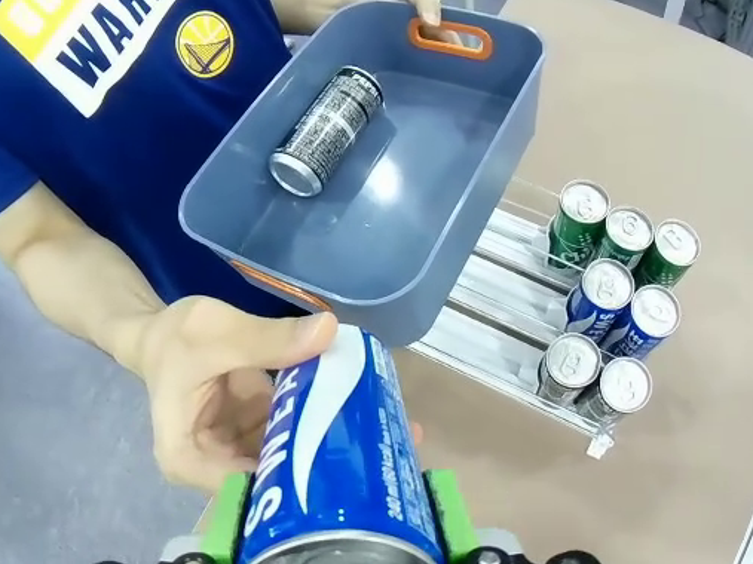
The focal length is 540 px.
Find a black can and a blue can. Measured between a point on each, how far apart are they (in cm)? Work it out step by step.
Black can: at (327, 129), depth ≈ 42.2 cm
Blue can: at (333, 459), depth ≈ 12.6 cm
Difference across the image ≈ 19.8 cm
Depth difference = 42.2 - 12.6 = 29.6 cm
Straight-line distance = sqrt(difference across the image^2 + depth difference^2) = sqrt(19.8^2 + 29.6^2) = 35.6 cm
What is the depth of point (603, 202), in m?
0.49
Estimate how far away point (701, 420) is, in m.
0.52
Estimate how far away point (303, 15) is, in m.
0.52
